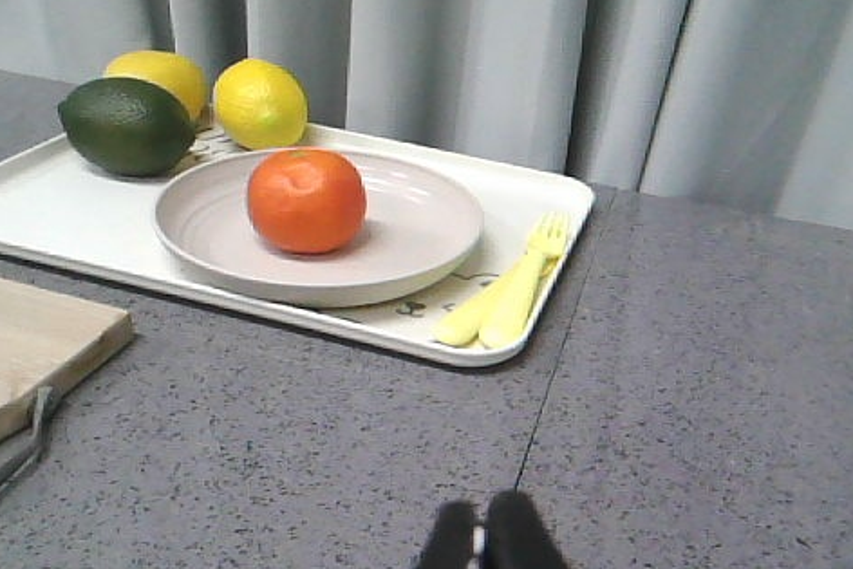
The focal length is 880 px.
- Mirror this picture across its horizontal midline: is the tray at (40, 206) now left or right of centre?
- Left
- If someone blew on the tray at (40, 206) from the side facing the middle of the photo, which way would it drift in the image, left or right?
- Left
